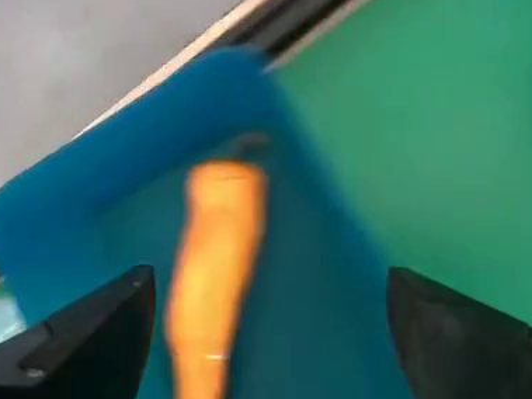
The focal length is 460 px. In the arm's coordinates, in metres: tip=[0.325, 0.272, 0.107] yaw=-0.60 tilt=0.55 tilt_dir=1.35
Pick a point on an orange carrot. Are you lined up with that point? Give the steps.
Orange carrot: pixel (216, 288)
Spot straight below the gripper: (309, 284)
Error right in the picture ≈ -0.039 m
Error up in the picture ≈ -0.002 m
Picture right, in the arm's axes = (cos(yaw), sin(yaw)) = (cos(-0.60), sin(-0.60)) = (0.825, -0.565)
Picture up, in the arm's axes = (-sin(yaw), cos(yaw)) = (0.565, 0.825)
Move = error right × picture right + error up × picture up = -0.039 × (0.825, -0.565) + (-0.002) × (0.565, 0.825) = (-0.033, 0.020) m
New position = tip + move = (0.325, 0.272) + (-0.033, 0.020) = (0.292, 0.292) m
Distance to move = √((-0.033)² + 0.020²) = 0.039 m
Lined up (within 0.02 m)? 0.039 ≥ 0.02, so no
